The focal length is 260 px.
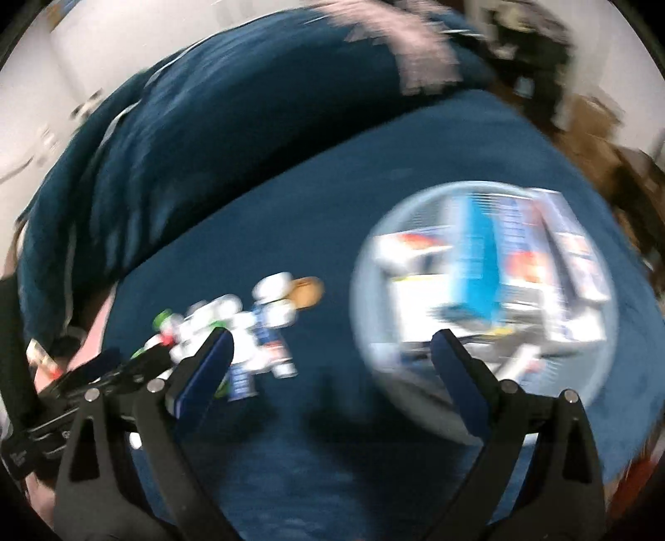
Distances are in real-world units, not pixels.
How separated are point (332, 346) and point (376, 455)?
0.126 m

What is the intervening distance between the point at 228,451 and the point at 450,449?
233 millimetres

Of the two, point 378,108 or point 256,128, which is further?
point 378,108

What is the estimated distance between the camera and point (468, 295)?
0.551 ft

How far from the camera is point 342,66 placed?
1.192ft

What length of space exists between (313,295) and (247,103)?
1.094 ft

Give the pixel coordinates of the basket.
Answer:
[362,266]

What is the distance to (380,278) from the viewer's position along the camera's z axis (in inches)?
8.62

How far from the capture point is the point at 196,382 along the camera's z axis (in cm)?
7.4

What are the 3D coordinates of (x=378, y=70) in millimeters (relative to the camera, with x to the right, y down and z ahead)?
(96, -378, 381)

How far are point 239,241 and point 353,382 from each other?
0.278 metres

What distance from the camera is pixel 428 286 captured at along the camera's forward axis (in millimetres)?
197

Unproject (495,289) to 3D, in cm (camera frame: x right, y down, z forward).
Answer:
(13.0, 1.8, 16.9)

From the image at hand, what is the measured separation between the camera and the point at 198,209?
0.436 meters

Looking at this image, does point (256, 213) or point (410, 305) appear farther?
point (256, 213)

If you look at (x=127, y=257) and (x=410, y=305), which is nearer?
(x=410, y=305)

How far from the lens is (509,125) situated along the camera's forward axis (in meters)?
0.402

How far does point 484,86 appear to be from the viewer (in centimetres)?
51.1
